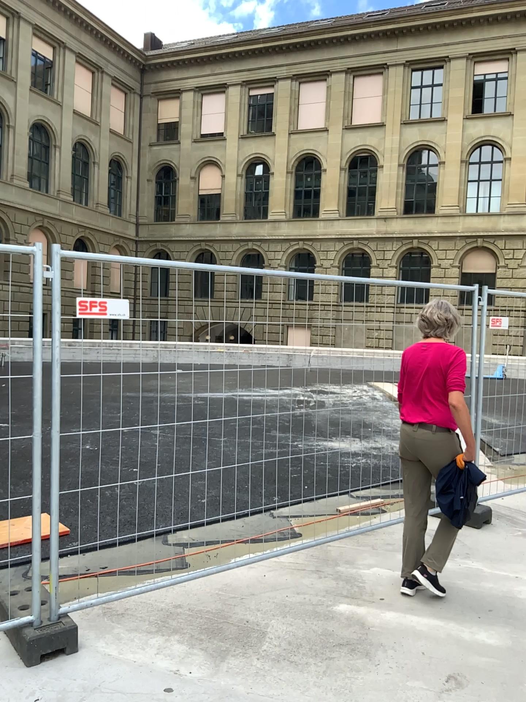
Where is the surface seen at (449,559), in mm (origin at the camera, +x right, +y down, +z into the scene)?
(1285, 1459, 4062)

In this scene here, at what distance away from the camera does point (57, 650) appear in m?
2.83

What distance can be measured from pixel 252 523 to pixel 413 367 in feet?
6.50

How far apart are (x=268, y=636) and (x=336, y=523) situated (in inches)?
69.4

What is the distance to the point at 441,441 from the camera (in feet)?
11.1

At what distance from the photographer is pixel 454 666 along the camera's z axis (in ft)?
9.13

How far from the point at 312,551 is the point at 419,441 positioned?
51.3 inches

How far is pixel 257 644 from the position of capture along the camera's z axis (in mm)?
2949

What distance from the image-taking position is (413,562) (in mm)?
3506

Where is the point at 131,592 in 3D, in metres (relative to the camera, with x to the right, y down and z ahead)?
(-0.78, 1.44, 3.46)

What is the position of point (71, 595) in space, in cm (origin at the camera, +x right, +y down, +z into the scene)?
(-112, 143, 341)

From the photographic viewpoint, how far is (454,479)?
346 cm

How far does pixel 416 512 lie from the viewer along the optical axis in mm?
3467

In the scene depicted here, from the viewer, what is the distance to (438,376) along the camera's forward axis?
342 centimetres

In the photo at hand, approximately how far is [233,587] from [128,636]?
0.77m

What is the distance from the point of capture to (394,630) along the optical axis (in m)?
3.09
